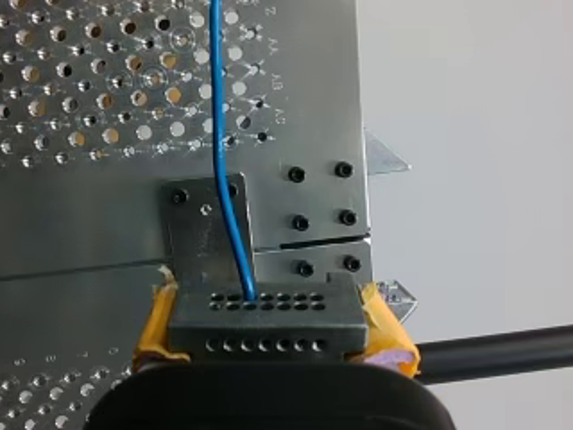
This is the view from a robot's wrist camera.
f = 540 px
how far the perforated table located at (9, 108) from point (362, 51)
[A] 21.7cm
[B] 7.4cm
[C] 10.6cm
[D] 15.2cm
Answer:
A
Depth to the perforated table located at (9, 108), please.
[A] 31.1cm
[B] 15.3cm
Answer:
A
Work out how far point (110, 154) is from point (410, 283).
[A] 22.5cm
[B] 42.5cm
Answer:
A
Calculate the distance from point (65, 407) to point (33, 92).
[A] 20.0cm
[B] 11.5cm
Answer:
A
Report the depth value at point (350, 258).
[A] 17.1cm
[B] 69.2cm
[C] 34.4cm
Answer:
C
